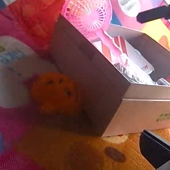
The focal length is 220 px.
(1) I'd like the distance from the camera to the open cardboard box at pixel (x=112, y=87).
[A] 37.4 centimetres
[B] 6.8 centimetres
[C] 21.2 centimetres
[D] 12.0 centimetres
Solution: [C] 21.2 centimetres
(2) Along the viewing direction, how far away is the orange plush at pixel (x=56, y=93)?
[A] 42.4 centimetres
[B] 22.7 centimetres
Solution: [B] 22.7 centimetres
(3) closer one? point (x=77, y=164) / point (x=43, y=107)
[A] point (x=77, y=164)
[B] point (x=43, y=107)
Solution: [A] point (x=77, y=164)
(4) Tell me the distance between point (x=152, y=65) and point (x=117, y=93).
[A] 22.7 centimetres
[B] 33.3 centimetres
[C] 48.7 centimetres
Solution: [A] 22.7 centimetres
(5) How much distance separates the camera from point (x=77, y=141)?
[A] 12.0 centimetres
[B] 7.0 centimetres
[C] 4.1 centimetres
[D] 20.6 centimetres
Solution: [D] 20.6 centimetres
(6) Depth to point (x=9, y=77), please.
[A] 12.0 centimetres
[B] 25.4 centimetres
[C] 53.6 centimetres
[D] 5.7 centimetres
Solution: [B] 25.4 centimetres
